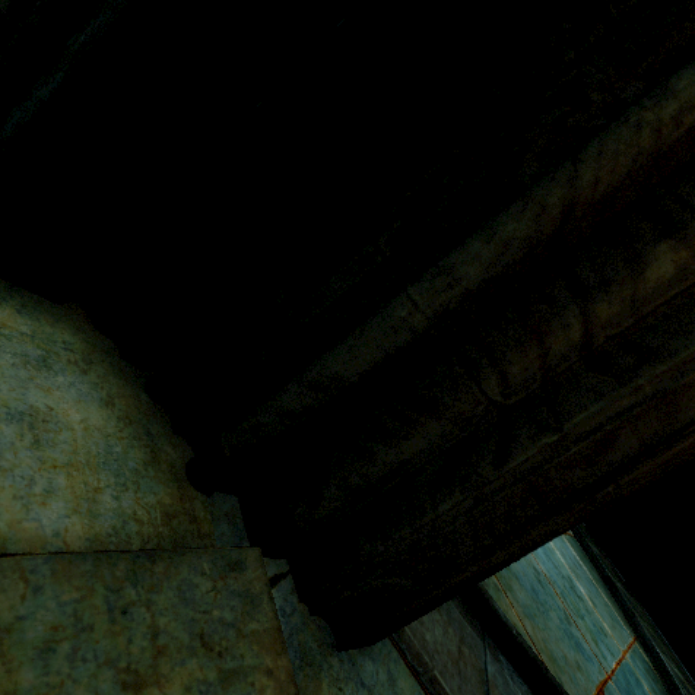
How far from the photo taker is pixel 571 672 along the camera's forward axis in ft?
9.59

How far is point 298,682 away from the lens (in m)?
1.02

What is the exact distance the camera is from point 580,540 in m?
8.21

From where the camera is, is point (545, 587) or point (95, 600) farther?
point (545, 587)

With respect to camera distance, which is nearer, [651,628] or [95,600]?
[95,600]

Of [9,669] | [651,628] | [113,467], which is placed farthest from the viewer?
[651,628]

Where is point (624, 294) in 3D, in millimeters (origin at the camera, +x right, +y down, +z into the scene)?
(564, -107, 945)

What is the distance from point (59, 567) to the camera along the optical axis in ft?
2.22

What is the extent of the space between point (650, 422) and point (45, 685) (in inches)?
45.5

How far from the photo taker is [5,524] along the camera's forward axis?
731 millimetres

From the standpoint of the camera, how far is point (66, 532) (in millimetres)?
802

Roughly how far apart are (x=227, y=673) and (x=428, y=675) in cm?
101

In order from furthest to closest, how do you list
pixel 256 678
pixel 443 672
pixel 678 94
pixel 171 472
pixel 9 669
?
pixel 443 672
pixel 171 472
pixel 678 94
pixel 256 678
pixel 9 669

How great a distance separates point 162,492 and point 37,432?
0.28 metres

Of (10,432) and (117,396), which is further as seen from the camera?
(117,396)

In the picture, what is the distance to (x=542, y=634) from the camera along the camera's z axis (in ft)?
9.64

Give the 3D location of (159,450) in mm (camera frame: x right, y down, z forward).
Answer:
(-445, 246, 1111)

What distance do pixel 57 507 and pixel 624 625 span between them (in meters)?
7.72

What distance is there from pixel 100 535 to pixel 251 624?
32 cm

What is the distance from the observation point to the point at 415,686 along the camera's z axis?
136cm

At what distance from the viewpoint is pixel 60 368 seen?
103 cm

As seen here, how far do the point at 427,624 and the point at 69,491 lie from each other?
1.36 m

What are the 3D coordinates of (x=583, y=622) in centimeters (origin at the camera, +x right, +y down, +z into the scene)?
(217, 253, 418)
